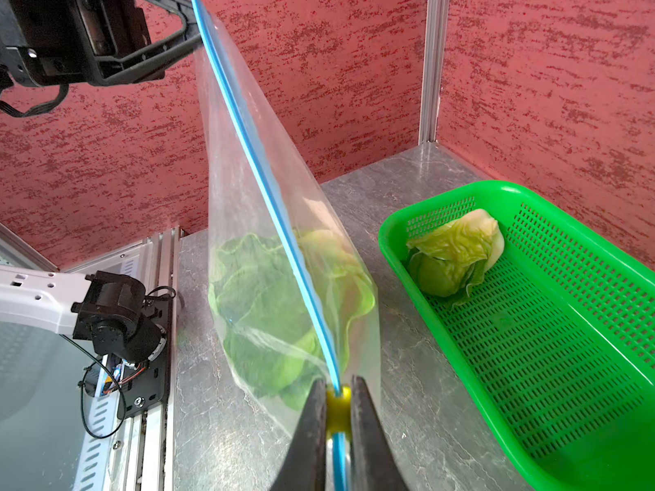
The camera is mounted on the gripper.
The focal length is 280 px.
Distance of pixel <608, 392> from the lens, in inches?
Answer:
13.0
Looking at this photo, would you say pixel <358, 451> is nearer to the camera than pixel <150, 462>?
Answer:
Yep
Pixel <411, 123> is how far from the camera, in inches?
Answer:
30.6
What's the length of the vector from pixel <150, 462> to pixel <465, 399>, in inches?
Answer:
16.7
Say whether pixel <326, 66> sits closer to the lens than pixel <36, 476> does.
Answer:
Nope
